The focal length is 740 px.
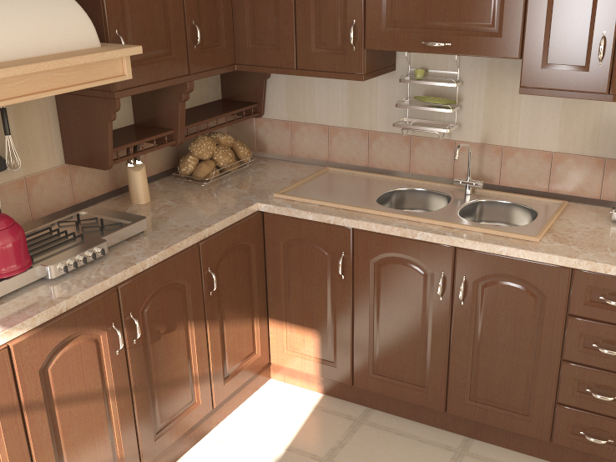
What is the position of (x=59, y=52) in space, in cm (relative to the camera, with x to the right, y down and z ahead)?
(-75, -54, 229)

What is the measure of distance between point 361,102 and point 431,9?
0.67 meters

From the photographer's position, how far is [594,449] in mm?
2547

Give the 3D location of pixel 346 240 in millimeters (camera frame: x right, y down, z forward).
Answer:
(148, 37, 2803)

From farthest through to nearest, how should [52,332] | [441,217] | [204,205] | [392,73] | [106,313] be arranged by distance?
[392,73], [204,205], [441,217], [106,313], [52,332]

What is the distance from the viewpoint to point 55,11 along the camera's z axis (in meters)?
2.28

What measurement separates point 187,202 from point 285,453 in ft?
3.45

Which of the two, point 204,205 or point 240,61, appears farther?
point 240,61

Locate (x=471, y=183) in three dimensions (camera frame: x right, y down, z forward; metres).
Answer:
(0.66, -0.19, 2.96)

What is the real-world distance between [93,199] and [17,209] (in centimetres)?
35

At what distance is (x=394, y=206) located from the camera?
122 inches

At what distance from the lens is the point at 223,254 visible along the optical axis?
2.79 meters

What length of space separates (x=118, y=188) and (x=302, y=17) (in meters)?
1.02

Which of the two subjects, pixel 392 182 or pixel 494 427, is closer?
pixel 494 427

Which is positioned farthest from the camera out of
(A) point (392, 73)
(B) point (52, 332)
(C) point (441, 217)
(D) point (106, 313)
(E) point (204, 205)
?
(A) point (392, 73)

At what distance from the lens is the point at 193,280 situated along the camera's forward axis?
2.65 meters

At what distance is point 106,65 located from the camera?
2.39m

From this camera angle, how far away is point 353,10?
2.81 m

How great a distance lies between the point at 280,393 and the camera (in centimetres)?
317

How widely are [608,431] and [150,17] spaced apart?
7.12 feet

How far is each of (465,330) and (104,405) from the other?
1.27 m

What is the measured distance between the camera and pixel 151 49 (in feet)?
8.93

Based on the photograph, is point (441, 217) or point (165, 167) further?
point (165, 167)
